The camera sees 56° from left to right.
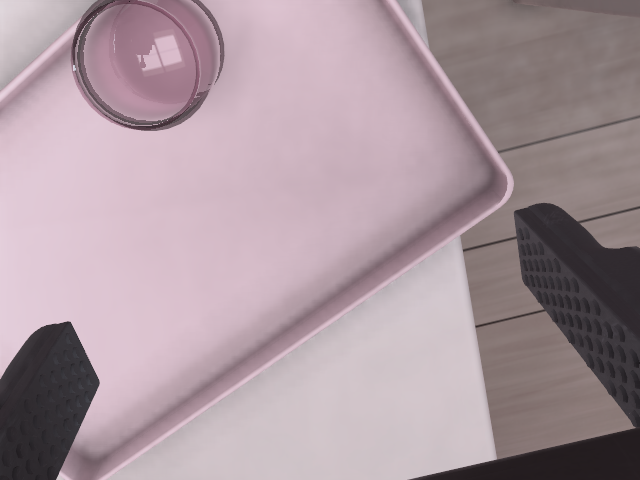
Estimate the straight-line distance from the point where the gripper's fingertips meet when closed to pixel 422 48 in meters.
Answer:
0.19

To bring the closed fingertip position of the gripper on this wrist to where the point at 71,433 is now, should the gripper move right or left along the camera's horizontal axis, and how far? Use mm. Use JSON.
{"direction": "left", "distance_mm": 51}

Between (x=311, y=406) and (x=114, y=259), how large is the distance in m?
0.17

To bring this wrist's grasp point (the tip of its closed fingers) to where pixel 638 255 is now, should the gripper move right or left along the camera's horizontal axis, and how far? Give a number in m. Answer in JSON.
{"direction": "right", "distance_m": 0.065}

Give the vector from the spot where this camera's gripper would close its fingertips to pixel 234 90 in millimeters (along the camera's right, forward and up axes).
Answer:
(-41, 178, 96)

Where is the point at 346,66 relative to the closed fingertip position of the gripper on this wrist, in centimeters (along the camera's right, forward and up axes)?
(2.0, 17.6, 10.9)

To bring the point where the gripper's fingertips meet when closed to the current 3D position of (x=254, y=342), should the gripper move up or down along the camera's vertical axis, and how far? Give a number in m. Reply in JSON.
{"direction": "down", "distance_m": 0.051}

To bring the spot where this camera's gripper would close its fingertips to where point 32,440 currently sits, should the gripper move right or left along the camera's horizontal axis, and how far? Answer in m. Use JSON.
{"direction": "left", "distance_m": 0.052}

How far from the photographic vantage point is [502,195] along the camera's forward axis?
336mm

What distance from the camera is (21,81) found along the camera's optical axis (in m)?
0.30

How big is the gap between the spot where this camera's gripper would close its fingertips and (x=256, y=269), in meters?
0.22

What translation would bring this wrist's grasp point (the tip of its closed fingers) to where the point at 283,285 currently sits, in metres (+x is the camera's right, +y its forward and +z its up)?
(-0.017, 0.227, -0.013)

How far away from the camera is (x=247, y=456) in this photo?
436mm

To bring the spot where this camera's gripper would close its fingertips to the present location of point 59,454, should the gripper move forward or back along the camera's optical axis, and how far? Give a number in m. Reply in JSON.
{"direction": "back", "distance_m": 0.022}

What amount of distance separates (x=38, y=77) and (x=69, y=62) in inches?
0.69

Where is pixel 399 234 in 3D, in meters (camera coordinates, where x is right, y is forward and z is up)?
(0.048, 0.369, 0.003)

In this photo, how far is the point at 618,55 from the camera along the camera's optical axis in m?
1.05

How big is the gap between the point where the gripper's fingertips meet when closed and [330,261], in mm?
222

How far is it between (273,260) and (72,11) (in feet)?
0.57

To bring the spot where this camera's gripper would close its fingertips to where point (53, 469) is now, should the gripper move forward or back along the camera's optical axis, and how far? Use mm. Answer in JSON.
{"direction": "back", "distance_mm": 25}
